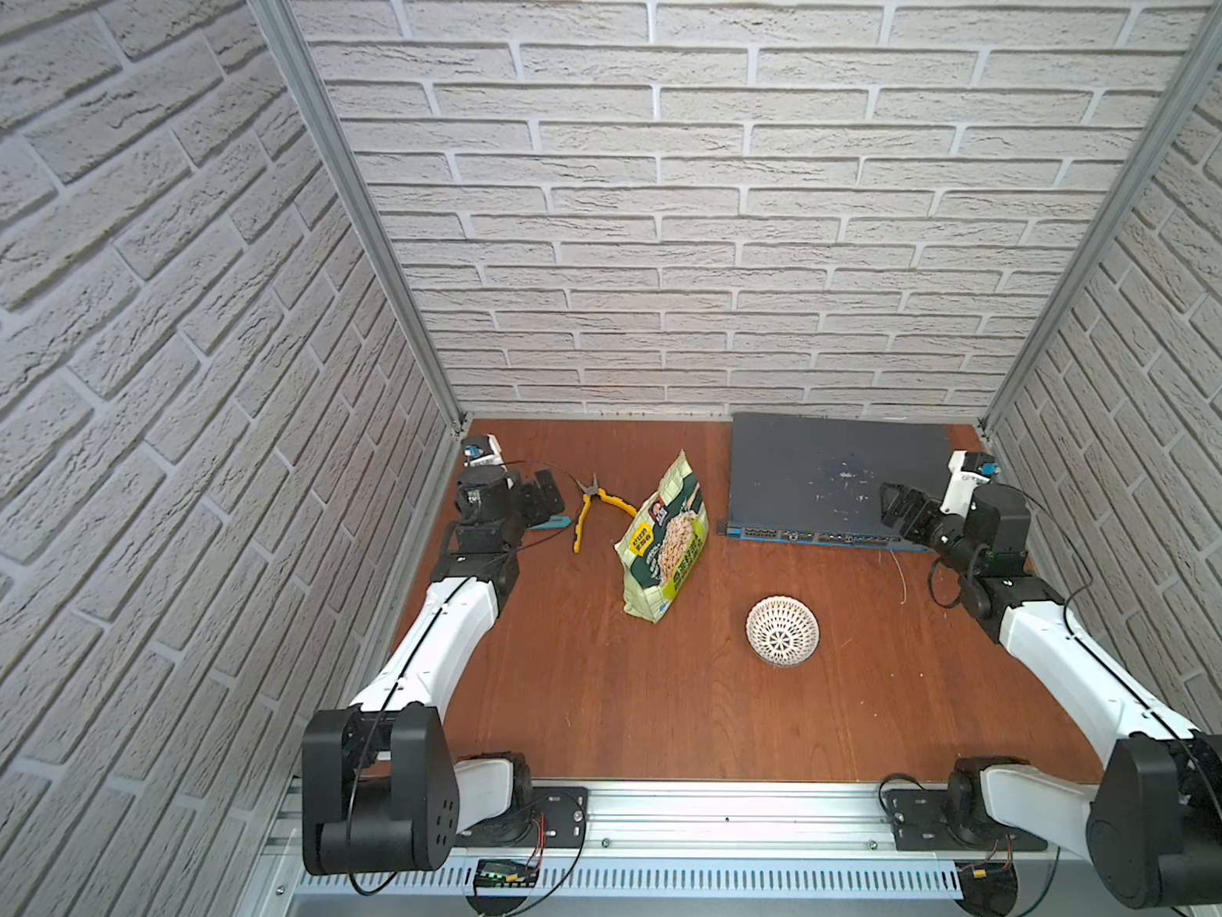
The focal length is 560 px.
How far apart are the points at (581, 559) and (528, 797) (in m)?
0.404
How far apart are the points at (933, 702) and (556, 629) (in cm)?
60.3
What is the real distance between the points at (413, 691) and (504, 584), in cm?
18.4
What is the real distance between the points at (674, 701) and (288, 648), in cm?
54.2
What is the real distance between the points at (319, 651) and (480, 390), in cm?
59.7
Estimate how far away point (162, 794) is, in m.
0.589
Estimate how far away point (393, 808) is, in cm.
41.0
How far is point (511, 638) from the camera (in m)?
0.917
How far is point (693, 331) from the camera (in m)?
1.105
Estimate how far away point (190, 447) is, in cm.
60.5
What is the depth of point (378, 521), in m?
0.986
